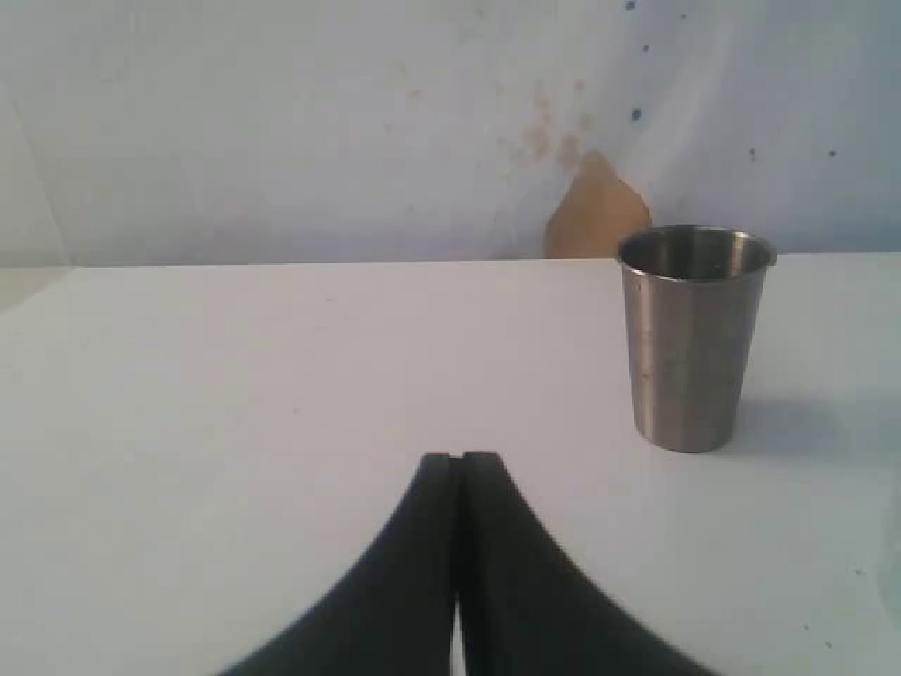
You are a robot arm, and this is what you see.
(1) camera to the steel tumbler distance pls
No need to be exact.
Solution: Approximately 387mm.
(2) Before grasping the steel tumbler, should you move the gripper right? Return a boolean.
Solution: True
